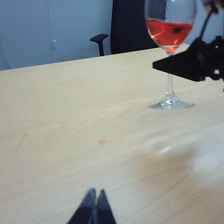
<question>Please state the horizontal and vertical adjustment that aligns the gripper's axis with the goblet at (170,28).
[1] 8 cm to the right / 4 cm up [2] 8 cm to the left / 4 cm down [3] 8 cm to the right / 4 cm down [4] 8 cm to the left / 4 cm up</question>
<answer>1</answer>
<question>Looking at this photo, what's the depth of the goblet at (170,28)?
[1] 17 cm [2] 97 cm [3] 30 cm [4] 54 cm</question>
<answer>3</answer>
